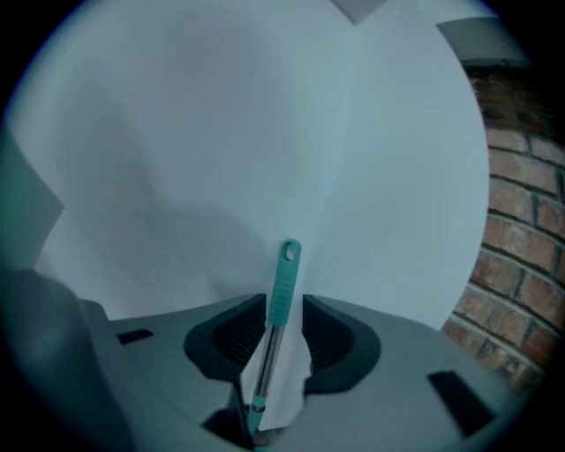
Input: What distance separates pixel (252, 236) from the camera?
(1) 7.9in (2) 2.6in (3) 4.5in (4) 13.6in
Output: 3
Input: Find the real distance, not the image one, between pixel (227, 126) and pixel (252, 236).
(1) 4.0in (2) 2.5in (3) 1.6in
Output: 1
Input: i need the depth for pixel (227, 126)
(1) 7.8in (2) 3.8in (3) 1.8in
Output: 2
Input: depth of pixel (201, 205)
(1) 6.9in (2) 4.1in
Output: 2
